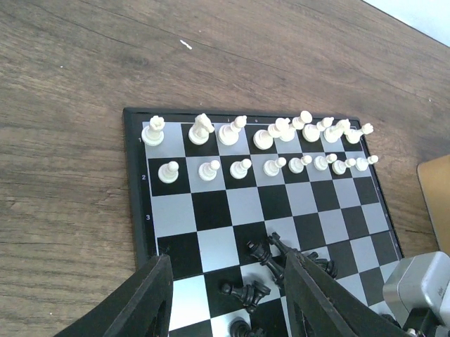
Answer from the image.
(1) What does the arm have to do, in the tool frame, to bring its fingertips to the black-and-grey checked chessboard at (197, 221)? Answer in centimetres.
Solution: Measured from the fingertips in the tool frame, the black-and-grey checked chessboard at (197, 221) lies 2.5 centimetres left, 5.8 centimetres down and 11.2 centimetres forward.
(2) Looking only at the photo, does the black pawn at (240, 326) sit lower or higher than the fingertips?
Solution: The black pawn at (240, 326) is lower in the photo.
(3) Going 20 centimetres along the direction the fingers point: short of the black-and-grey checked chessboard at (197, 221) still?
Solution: No.
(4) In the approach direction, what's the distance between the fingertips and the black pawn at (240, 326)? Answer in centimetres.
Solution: The gripper's remaining advance to be level with the black pawn at (240, 326) is 6.5 centimetres.
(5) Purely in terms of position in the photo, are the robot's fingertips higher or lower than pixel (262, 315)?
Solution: The robot's fingertips are higher in the photo.
